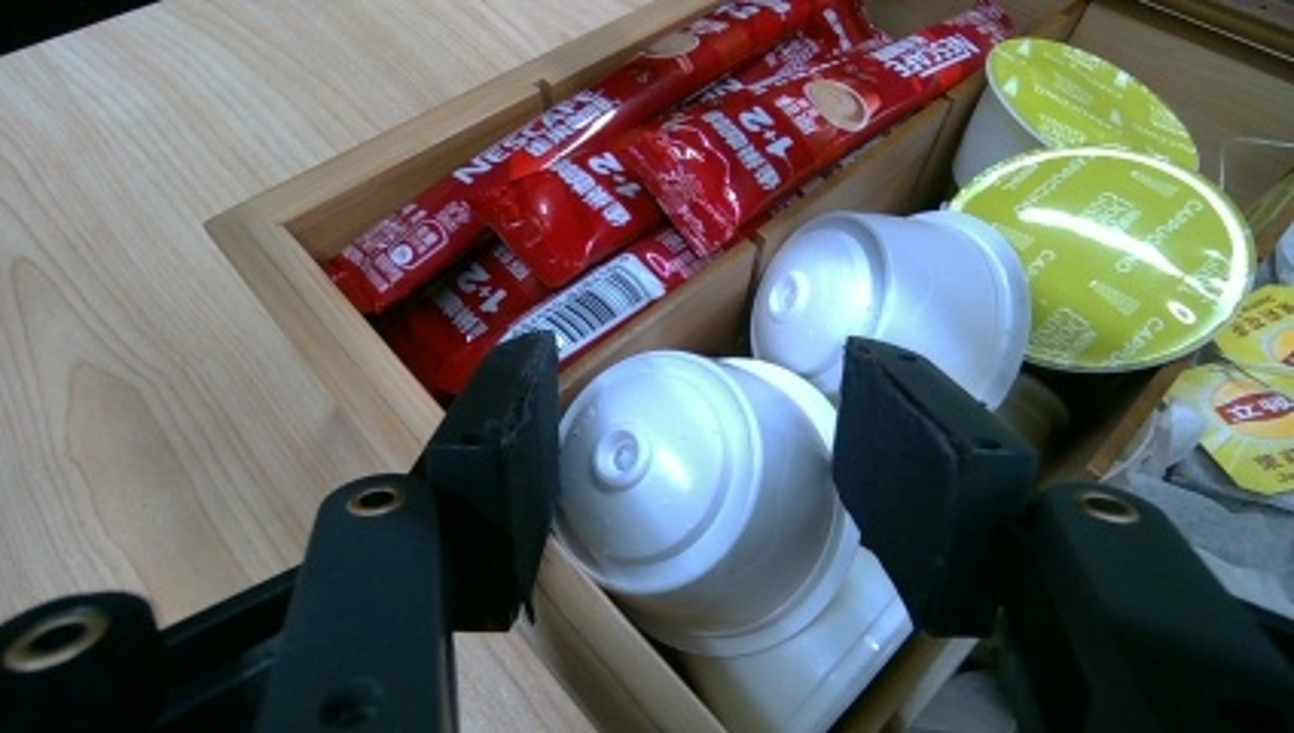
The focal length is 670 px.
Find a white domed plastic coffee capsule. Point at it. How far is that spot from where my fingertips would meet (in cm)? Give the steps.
Where the fingertips would meet: at (698, 405), depth ≈ 11.2 cm
White domed plastic coffee capsule: at (910, 282), depth ≈ 11.4 cm
Forward = object depth − fingertip depth = 11.4 − 11.2 = 0.2 cm
Right of the fingertips ≈ 3.7 cm
Down from the fingertips ≈ -2.1 cm
Distance = √(forward² + right² + down²) = √(0.2² + 3.7² + (-2.1)²) = 4.3 cm
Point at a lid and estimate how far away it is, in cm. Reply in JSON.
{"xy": [1124, 233], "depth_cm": 12.5}
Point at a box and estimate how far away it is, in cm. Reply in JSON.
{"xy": [1216, 77], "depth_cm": 17.1}
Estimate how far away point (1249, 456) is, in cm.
12.7
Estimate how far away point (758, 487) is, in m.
0.090
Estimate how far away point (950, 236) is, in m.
0.120
